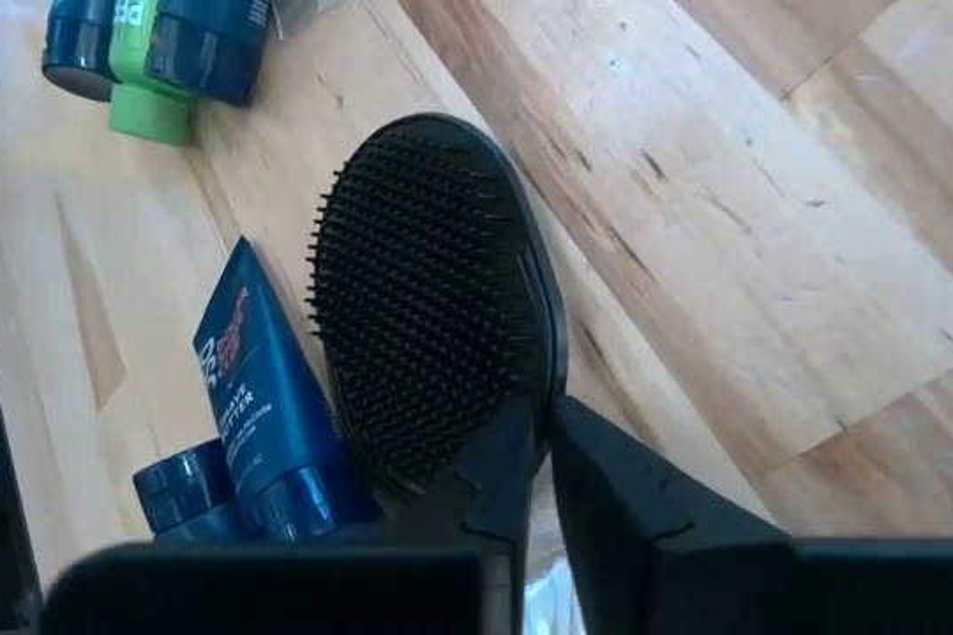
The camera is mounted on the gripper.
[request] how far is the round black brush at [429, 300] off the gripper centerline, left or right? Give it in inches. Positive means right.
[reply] -1.0
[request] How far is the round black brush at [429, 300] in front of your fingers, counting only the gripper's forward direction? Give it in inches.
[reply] 1.2
